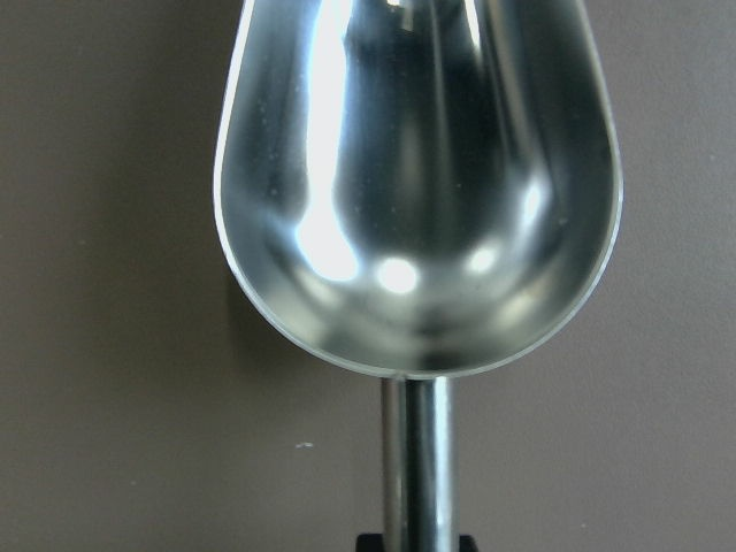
Out of the spot at pixel (474, 245) and the spot at pixel (181, 24), which is closer in?

Should be the spot at pixel (474, 245).

Give me the range from the camera to the spot at pixel (462, 496).

17.7 centimetres from the camera.

Find the depth of the spot at pixel (677, 518).

17.7 centimetres, roughly.

Range to the spot at pixel (97, 386)?

Looks like 17.7 centimetres.

depth of the spot at pixel (64, 58)

Its depth is about 16.9 centimetres.

What distance is the spot at pixel (25, 265) from the camera at?

Looks like 17.4 centimetres.

